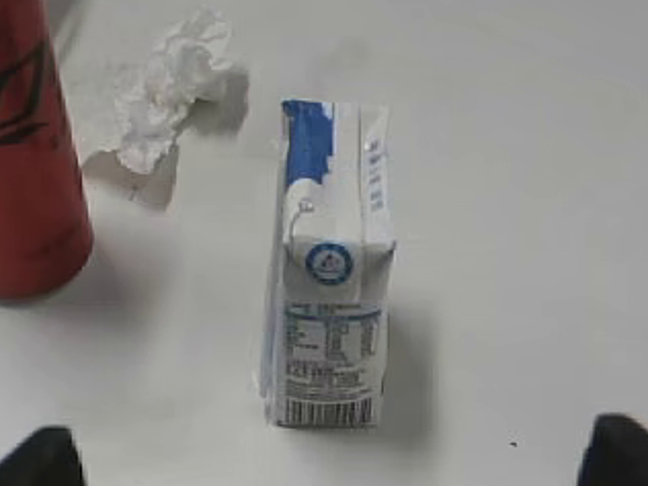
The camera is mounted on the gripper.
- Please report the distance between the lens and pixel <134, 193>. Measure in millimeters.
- Roughly 429 mm from the viewpoint.
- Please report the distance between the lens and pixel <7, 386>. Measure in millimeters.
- Roughly 364 mm from the viewpoint.
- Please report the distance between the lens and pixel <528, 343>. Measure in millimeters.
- Roughly 384 mm from the viewpoint.
